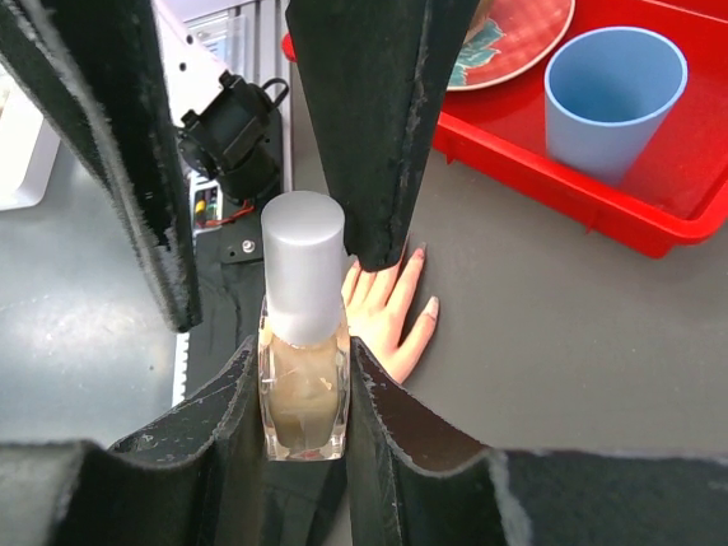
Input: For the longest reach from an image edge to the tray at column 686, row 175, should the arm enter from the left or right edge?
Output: left
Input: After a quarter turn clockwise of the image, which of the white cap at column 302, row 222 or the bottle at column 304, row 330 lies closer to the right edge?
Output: the white cap
